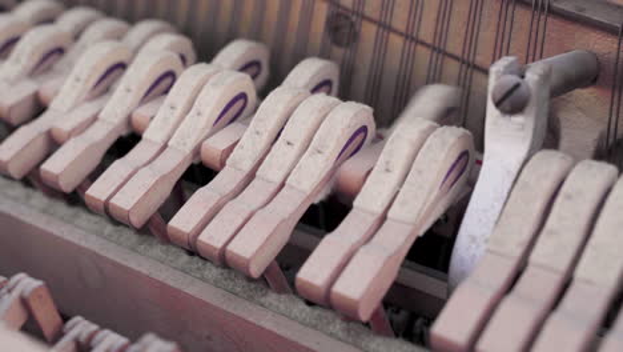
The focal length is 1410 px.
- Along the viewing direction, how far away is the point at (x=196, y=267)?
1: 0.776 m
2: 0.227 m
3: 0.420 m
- 3: 0.420 m
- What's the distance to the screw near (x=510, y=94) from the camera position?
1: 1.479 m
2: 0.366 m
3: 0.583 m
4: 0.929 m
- 2: 0.366 m
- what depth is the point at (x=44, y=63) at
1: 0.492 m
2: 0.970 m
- 1: 0.492 m
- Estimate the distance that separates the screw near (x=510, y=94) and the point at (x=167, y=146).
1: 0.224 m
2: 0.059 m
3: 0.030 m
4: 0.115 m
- 4: 0.115 m
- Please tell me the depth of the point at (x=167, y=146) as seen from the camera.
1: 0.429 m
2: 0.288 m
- 1: 0.429 m
